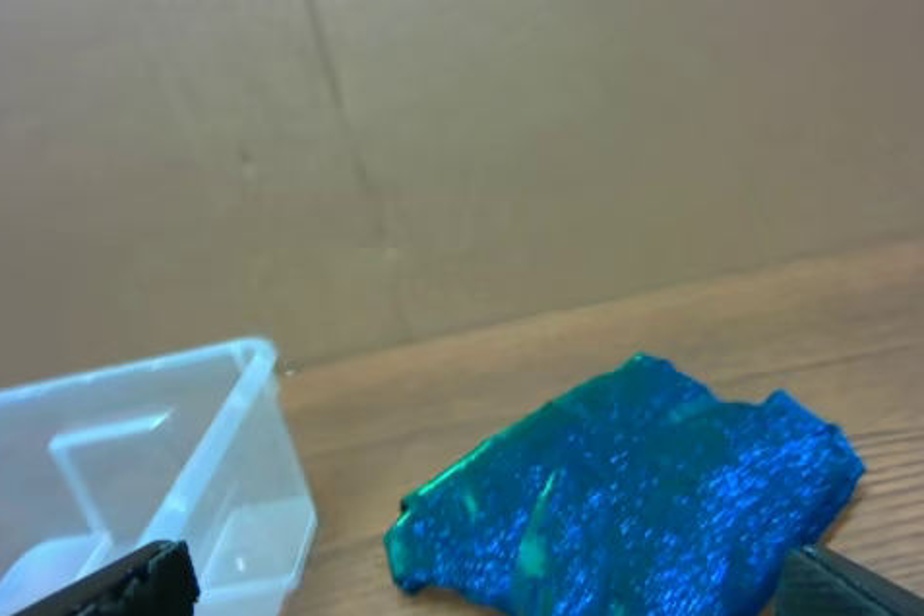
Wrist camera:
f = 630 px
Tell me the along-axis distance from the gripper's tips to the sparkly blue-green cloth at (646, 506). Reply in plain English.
Depth-wise, along the approach, the sparkly blue-green cloth at (646, 506) lies in front of the fingers by 0.189 m.
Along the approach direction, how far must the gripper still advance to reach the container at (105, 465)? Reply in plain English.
Along the gripper's pointing direction, the container at (105, 465) lies ahead of the fingertips by 0.291 m.
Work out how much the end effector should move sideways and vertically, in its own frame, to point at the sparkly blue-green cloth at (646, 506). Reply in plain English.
In gripper coordinates, pointing the fingers straight at the sparkly blue-green cloth at (646, 506) calls for a shift of 0.082 m to the right and 0.138 m down.
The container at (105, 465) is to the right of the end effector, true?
Nope.
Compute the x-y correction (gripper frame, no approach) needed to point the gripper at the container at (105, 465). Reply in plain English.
In the tool frame, pointing the fingers straight at the container at (105, 465) calls for a shift of 0.269 m to the left and 0.188 m down.
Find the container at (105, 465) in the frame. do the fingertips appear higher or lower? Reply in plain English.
The fingertips are lower in the frame.
